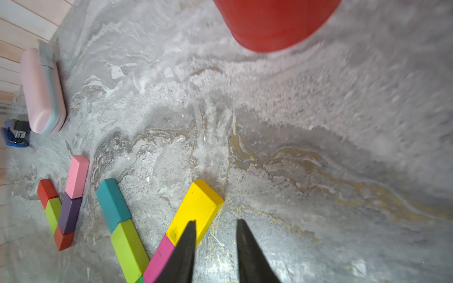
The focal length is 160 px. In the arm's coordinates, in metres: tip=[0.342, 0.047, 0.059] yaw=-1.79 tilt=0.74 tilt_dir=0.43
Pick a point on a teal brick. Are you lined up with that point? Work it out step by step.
Teal brick: pixel (114, 206)
Where the gripper would land if it went straight down: (245, 208)
Offset right in the picture ≈ -0.167 m
Offset up in the picture ≈ -0.019 m
Picture right, in the arm's axes = (cos(yaw), sin(yaw)) = (cos(-1.79), sin(-1.79)) = (-0.217, -0.976)
Picture up, in the arm's axes = (-sin(yaw), cos(yaw)) = (0.976, -0.217)
Move = offset right × picture right + offset up × picture up = -0.167 × (-0.217, -0.976) + (-0.019) × (0.976, -0.217) = (0.018, 0.167) m
New position = tip + move = (0.342, 0.047) + (0.018, 0.167) = (0.360, 0.214) m
Distance to move = √(0.018² + 0.167²) = 0.168 m
Lined up (within 0.02 m)? 0.168 ≥ 0.02, so no
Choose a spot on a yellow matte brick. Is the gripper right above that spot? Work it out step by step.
Yellow matte brick: pixel (202, 202)
Where the gripper would land if it went straight down: (245, 208)
Offset right in the picture ≈ -0.034 m
Offset up in the picture ≈ 0.003 m
Picture right, in the arm's axes = (cos(yaw), sin(yaw)) = (cos(-1.79), sin(-1.79)) = (-0.217, -0.976)
Picture up, in the arm's axes = (-sin(yaw), cos(yaw)) = (0.976, -0.217)
Move = offset right × picture right + offset up × picture up = -0.034 × (-0.217, -0.976) + 0.003 × (0.976, -0.217) = (0.010, 0.033) m
New position = tip + move = (0.342, 0.047) + (0.010, 0.033) = (0.352, 0.080) m
Distance to move = √(0.010² + 0.033²) = 0.034 m
Lined up (within 0.02 m)? 0.034 ≥ 0.02, so no
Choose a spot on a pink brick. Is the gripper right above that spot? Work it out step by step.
Pink brick: pixel (79, 162)
Where the gripper would land if it went straight down: (245, 208)
Offset right in the picture ≈ -0.270 m
Offset up in the picture ≈ 0.032 m
Picture right, in the arm's axes = (cos(yaw), sin(yaw)) = (cos(-1.79), sin(-1.79)) = (-0.217, -0.976)
Picture up, in the arm's axes = (-sin(yaw), cos(yaw)) = (0.976, -0.217)
Move = offset right × picture right + offset up × picture up = -0.270 × (-0.217, -0.976) + 0.032 × (0.976, -0.217) = (0.090, 0.257) m
New position = tip + move = (0.342, 0.047) + (0.090, 0.257) = (0.432, 0.304) m
Distance to move = √(0.090² + 0.257²) = 0.272 m
Lined up (within 0.02 m)? 0.272 ≥ 0.02, so no
